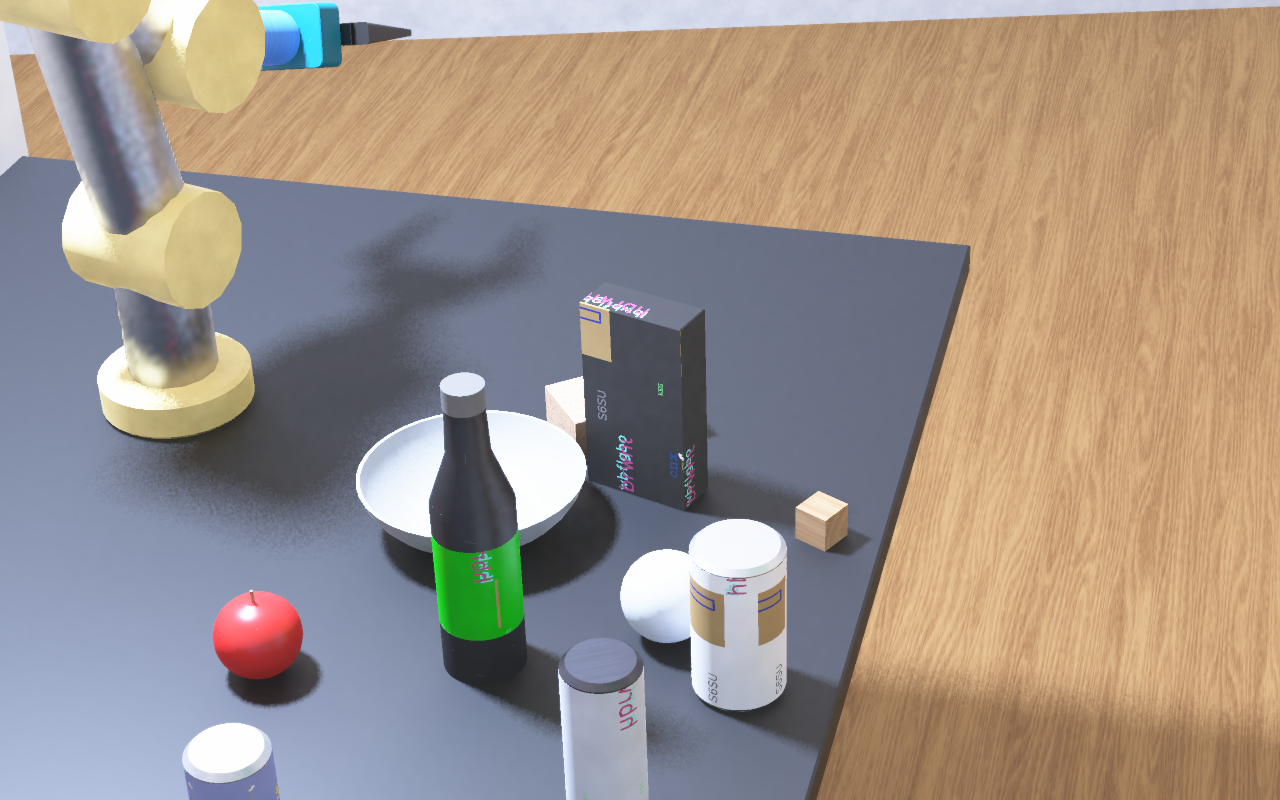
Question: What depth does the camera see point (246, 740) at? Tell me briefly.
Answer: Somewhere near 4.5 feet.

Question: If I'm looking through this camera, how far away is the ball at (658, 596)? Tell me briefly.
Answer: It's about 5.3 feet away.

Question: When you look at this photo, can you tell me which of the two, the box at (645, 394) or point (567, 330), is positioned farther away from the camera that took it? Tell me briefly.
Answer: Point (567, 330) is more distant.

Question: depth from camera for the can at (738, 614)
Tell me briefly.
Answer: Its depth is about 5.0 feet.

Question: Please report the distance between the lens and the cube at (821, 521). Tell me briefly.
Answer: 5.7 feet from the camera.

Question: How far away does point (88, 96) sit from the point where this was shot? Tell me briefly.
Answer: Estimated at 5.7 feet.

Question: Please identify which of point (1039, 147) and point (468, 634) is nearest the camera. Tell me briefly.
Answer: point (468, 634)

